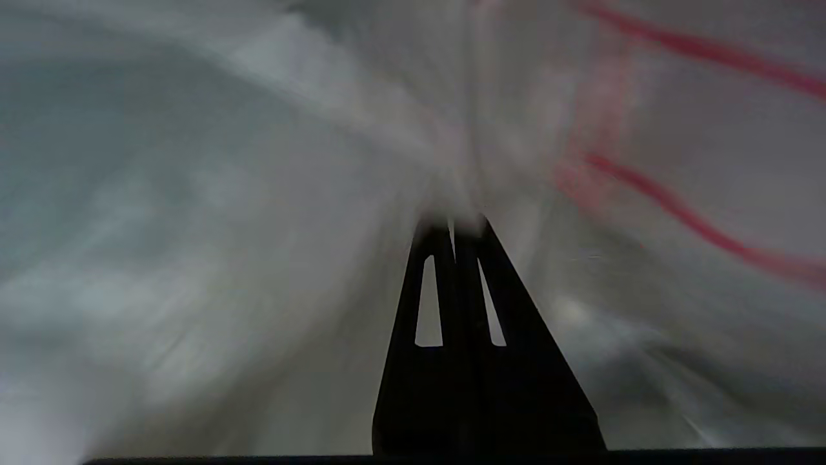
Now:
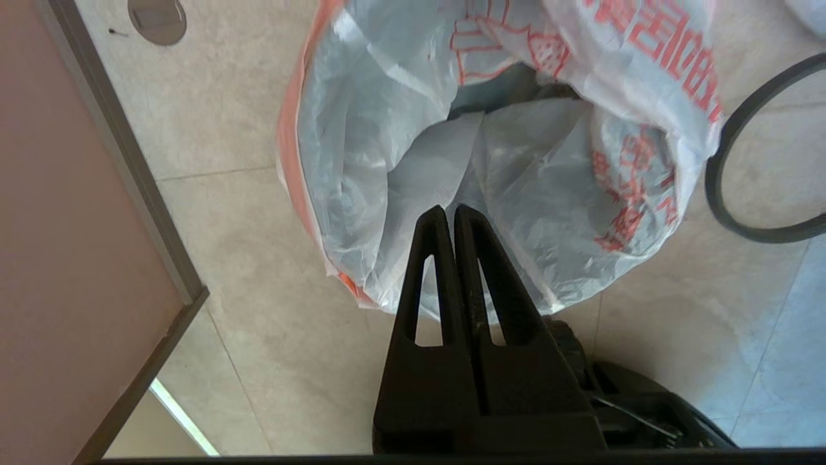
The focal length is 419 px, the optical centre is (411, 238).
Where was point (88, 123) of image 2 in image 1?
out of view
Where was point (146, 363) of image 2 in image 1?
out of view
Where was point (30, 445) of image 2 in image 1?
out of view
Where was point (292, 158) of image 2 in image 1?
out of view
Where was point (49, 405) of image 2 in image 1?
out of view
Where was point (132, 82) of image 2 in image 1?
out of view
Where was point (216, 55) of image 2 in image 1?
out of view
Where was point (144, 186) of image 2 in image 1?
out of view
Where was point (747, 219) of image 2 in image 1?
out of view
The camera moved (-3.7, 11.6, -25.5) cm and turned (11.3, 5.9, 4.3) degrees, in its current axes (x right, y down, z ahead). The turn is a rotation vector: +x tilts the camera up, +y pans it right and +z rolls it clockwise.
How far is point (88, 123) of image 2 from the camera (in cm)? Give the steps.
Same point in image 1: out of view, so can't triangulate
Depth by eye ≈ 45.7 cm
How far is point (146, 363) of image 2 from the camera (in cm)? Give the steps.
Same point in image 1: out of view, so can't triangulate
Depth by eye ≈ 50.2 cm
